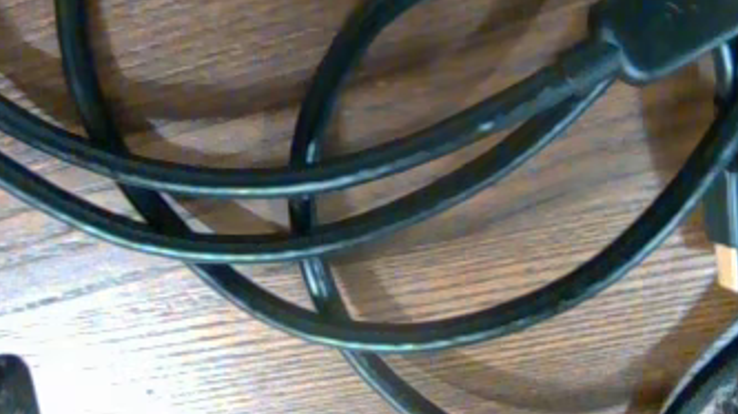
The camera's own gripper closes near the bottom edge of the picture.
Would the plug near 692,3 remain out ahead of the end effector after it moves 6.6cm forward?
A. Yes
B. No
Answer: B
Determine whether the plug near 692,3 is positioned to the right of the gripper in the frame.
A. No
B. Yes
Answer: B
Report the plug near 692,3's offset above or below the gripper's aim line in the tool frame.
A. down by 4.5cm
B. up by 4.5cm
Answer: B
